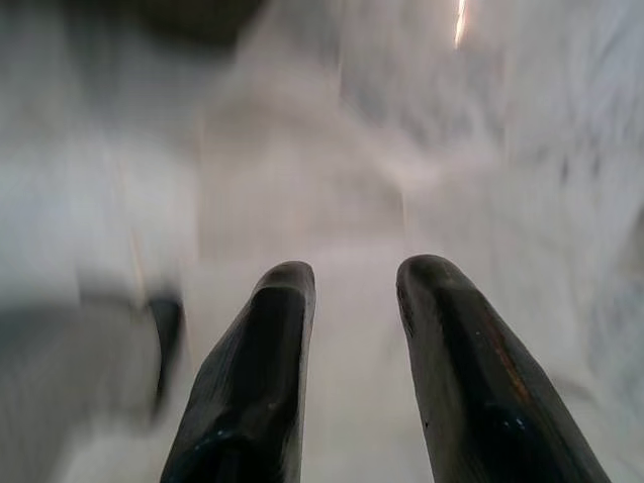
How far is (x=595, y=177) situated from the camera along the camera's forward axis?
82.7cm

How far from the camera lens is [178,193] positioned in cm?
62.7

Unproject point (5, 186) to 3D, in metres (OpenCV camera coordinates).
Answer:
(-0.451, -0.079, 0.580)

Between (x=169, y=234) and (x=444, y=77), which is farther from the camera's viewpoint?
(x=444, y=77)

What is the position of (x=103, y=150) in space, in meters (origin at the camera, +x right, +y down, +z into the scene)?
(-0.329, -0.138, 0.611)

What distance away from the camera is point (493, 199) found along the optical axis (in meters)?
0.78

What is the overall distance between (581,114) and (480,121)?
0.794 feet

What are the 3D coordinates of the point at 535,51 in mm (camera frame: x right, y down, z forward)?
(435, -388, 822)

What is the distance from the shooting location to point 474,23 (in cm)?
79.6

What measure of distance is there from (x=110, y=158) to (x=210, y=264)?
0.717 ft

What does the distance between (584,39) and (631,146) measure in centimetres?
24.2

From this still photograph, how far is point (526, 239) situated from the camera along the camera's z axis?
79.5 cm

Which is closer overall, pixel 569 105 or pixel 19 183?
pixel 19 183

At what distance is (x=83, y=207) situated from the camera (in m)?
0.60

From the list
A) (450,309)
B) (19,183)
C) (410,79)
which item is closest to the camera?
(450,309)

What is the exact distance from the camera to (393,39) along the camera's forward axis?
73.8 centimetres

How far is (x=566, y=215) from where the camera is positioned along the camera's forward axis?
32.03 inches

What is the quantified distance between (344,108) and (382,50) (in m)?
0.14

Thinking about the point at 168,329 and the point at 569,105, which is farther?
the point at 569,105

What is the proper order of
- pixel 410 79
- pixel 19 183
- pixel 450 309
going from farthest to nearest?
pixel 410 79 > pixel 19 183 > pixel 450 309

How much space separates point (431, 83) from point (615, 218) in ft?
1.56

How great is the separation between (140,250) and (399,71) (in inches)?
21.15

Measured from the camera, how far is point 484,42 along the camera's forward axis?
0.80 metres
